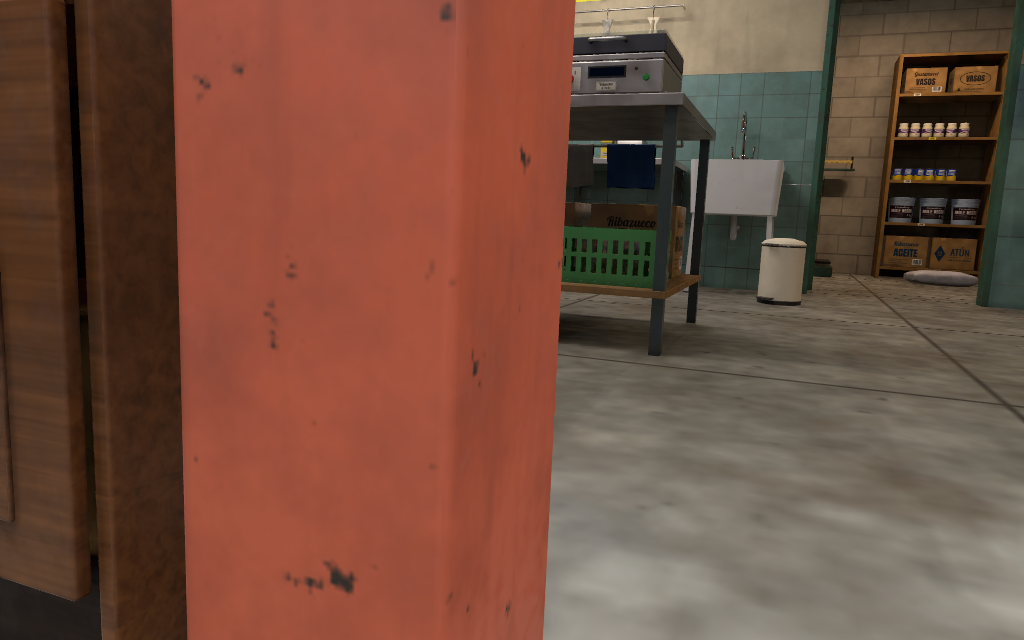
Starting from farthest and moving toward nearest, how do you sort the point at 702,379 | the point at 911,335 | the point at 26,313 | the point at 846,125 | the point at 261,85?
the point at 846,125, the point at 911,335, the point at 702,379, the point at 26,313, the point at 261,85

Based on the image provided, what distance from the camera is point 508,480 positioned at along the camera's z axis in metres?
0.492

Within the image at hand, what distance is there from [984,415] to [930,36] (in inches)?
262.33

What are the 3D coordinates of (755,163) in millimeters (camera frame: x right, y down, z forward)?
(1513, -972, 4441)

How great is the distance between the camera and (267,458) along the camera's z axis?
446 mm

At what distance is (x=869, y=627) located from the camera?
814 millimetres

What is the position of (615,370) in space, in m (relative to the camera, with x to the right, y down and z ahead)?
(0.313, 0.153, 2.160)

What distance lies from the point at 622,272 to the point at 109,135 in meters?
2.182

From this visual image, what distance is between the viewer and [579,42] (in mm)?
2428

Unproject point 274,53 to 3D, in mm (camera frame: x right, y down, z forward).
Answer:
(-136, -153, 409)

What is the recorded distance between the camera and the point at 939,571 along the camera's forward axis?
95.6 cm

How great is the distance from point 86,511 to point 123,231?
9.48 inches

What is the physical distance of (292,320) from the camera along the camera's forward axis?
0.427 m

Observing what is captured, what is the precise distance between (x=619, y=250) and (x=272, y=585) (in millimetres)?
2153

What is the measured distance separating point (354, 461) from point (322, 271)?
113 millimetres

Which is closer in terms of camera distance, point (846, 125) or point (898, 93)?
point (898, 93)

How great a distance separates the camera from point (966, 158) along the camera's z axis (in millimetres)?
6999

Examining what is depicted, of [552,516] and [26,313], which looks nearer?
[26,313]

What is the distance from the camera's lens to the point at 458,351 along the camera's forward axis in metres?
0.398

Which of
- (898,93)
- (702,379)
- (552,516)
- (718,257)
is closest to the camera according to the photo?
(552,516)

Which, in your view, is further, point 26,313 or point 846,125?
point 846,125

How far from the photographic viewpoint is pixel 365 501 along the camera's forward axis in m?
0.423

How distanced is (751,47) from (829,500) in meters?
4.470
